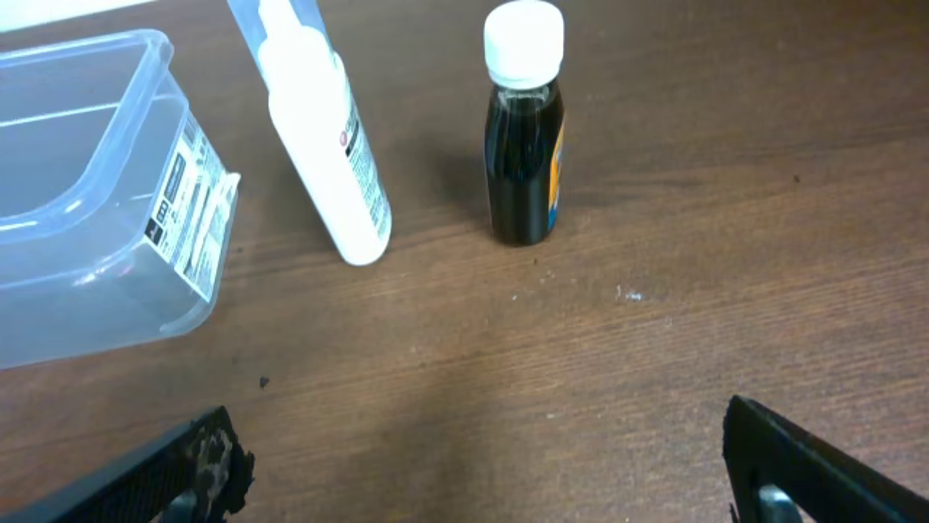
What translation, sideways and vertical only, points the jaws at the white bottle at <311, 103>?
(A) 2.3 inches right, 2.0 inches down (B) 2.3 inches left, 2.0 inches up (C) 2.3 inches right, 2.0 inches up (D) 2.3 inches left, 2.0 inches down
(B)
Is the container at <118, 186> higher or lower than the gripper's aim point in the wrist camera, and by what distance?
0.7 inches up
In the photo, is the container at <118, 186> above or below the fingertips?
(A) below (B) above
(B)
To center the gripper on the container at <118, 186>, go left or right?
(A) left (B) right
(A)
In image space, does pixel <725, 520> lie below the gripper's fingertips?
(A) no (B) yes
(B)
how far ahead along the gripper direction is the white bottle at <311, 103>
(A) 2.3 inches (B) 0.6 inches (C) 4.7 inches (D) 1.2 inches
(C)
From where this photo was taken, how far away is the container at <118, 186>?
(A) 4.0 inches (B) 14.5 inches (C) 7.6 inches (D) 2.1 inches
(C)
